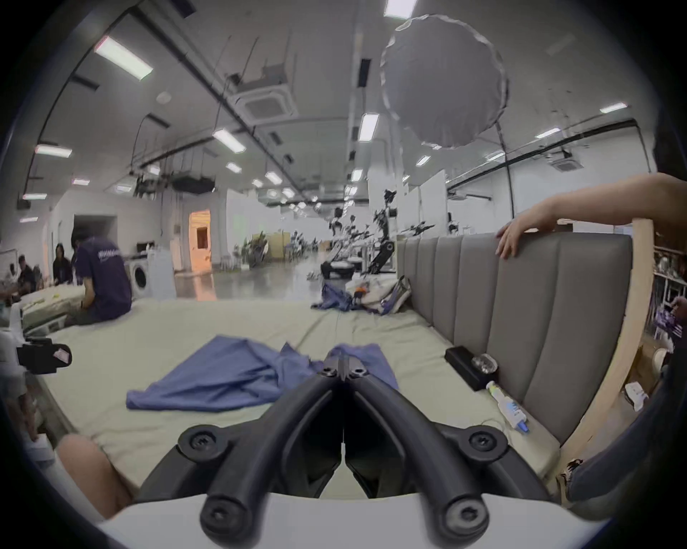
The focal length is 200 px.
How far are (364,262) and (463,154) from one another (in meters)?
6.31

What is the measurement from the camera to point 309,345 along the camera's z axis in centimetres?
64.0

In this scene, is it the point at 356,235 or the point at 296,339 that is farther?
the point at 356,235

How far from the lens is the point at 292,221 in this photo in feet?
24.94

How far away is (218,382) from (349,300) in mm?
743

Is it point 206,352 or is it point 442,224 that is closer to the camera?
point 206,352

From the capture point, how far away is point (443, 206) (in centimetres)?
241.1

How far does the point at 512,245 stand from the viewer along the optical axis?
1.074 ft

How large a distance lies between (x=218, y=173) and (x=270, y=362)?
27.754 ft

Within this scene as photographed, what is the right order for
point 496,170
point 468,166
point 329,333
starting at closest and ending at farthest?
point 329,333 → point 496,170 → point 468,166

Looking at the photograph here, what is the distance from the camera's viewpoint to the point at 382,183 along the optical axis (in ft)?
19.43

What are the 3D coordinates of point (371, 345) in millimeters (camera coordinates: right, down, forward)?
(89, 223, 611)

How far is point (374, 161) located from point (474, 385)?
6772 mm

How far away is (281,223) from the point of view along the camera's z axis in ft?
24.88

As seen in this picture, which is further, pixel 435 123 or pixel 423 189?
pixel 423 189

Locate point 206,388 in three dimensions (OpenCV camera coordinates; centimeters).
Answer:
(-32.5, 26.9, 36.2)

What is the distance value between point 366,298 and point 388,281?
145mm

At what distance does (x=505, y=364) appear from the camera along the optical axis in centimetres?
33.7

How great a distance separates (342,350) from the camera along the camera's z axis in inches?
22.79

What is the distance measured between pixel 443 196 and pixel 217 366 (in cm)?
286.1

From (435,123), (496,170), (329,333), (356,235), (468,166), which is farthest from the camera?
(468,166)

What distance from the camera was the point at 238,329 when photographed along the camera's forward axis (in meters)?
0.74

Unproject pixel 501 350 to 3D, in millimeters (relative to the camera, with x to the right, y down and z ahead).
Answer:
(365, 174, 356)
